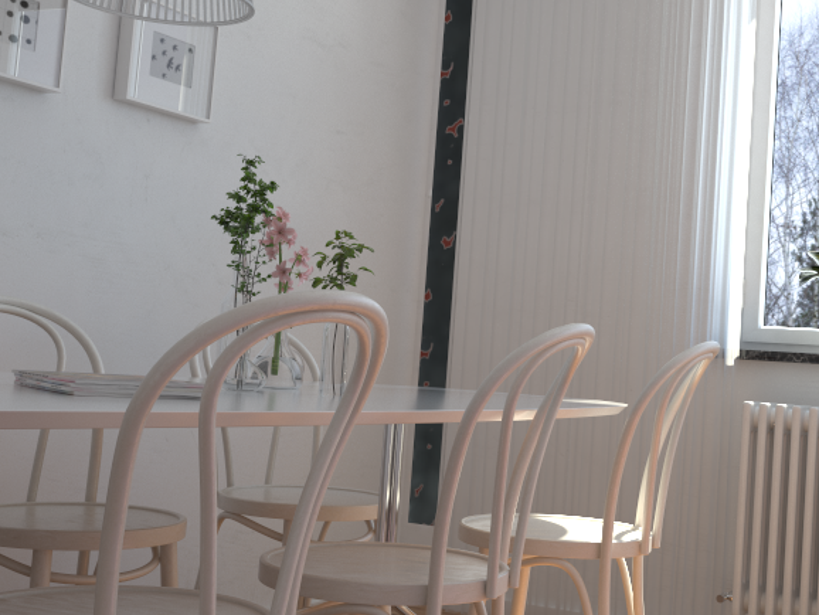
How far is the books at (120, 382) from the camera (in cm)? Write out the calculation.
Edge pixels: (15, 381), (202, 389)
Actual span ~ 26.6 cm
Span in pixels = sqrt((202 - 15)**2 + (389 - 381)**2) = 187 px
Focal length ~ 1260 px
Distance = focal length * actual span / span in pixels = 1260 * 26.6 / 187 = 179.2 cm
